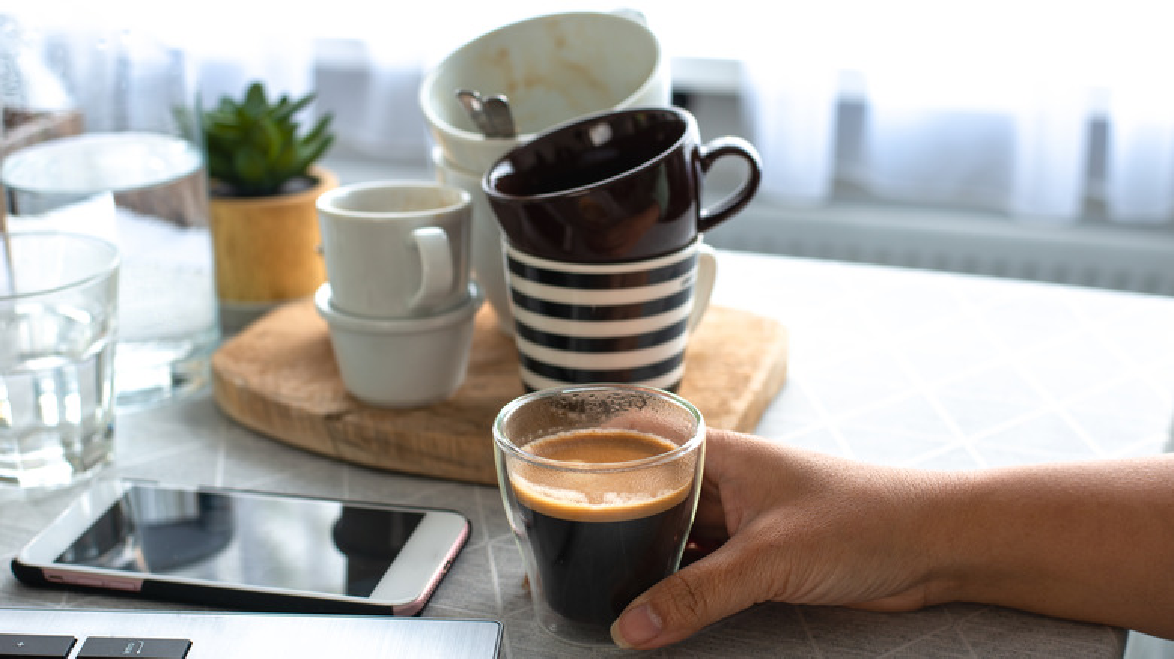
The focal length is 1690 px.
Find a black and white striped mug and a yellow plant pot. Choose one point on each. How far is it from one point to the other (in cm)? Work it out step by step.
Black and white striped mug: at (607, 316), depth ~ 71.2 cm
Yellow plant pot: at (268, 245), depth ~ 87.5 cm
Gap across the image ~ 17.7 cm
Depth gap = 87.5 - 71.2 = 16.3 cm
Straight-line distance = sqrt(gap across the image**2 + depth gap**2) = sqrt(17.7**2 + 16.3**2) = 24.1 cm
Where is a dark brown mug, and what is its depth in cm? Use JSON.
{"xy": [614, 185], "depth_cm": 67.4}
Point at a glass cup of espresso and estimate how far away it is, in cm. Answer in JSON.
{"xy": [596, 495], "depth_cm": 59.1}
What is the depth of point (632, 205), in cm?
68.2
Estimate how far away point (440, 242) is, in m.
0.72
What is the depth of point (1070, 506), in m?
0.63
